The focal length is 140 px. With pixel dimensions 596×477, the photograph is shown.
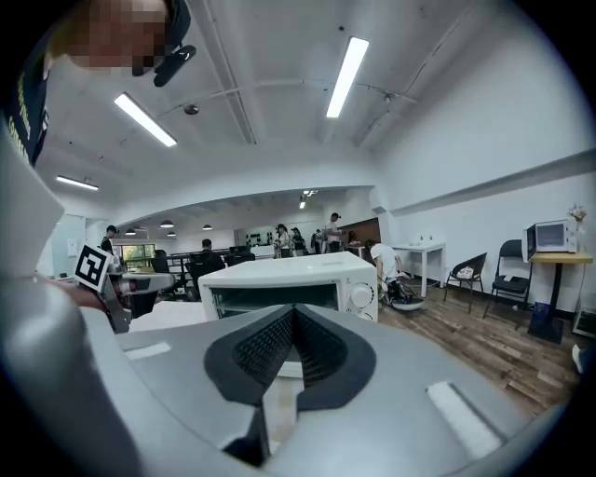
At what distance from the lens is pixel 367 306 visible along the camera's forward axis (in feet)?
0.811

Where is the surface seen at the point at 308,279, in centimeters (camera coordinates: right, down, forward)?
(2.1, 8.6, 26.7)

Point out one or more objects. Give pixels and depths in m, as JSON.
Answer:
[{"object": "oven", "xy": [289, 279], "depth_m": 0.272}]

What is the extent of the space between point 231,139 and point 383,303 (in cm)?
438.8

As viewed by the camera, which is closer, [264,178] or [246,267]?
[246,267]

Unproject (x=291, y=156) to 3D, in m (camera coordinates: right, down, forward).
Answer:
(-0.131, -1.770, 2.883)

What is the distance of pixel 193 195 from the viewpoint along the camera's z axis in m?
2.719

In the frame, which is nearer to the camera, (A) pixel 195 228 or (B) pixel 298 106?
(B) pixel 298 106

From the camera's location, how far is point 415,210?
2.217 metres

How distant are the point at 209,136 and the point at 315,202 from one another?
3817 mm

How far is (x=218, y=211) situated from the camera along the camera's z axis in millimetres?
4559

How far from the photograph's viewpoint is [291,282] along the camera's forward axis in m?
0.268

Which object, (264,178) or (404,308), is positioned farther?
(264,178)

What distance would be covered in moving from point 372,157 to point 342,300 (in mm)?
3843

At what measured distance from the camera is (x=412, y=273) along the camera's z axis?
2453mm

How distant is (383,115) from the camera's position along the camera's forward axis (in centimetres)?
179.9

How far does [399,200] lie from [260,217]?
13.603 feet

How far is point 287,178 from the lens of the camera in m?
2.872
